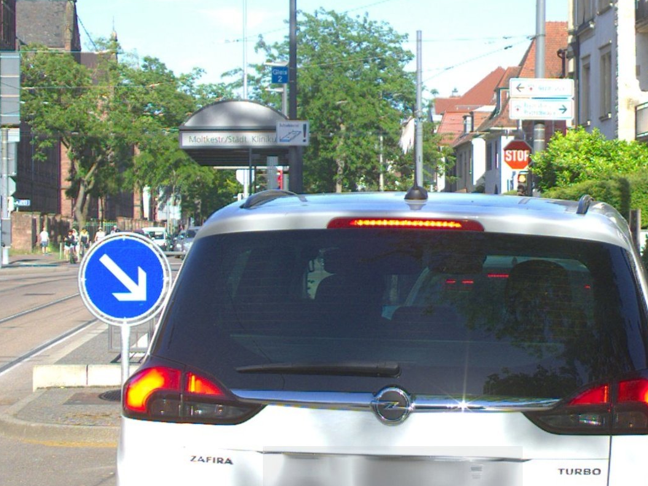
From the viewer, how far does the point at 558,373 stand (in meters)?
5.81

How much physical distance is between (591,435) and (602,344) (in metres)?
0.31

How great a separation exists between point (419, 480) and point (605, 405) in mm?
569

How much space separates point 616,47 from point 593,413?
217 ft

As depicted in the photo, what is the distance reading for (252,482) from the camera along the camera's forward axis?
232 inches

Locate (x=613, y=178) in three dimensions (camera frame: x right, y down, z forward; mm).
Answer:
(6890, -1523, 49927)

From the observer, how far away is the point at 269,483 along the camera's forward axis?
5860 mm

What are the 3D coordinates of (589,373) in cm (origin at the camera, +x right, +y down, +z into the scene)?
(73, 36, 579)

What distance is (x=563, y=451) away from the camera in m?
5.75

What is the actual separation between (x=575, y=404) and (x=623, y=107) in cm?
6512

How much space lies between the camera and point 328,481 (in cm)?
586

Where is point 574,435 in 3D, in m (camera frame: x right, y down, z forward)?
(0.69, 0.53, 5.79)

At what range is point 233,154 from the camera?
35515mm

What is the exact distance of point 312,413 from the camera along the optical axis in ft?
19.2

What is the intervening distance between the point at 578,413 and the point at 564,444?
0.15m

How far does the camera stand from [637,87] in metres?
66.8

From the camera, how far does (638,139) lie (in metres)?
59.3
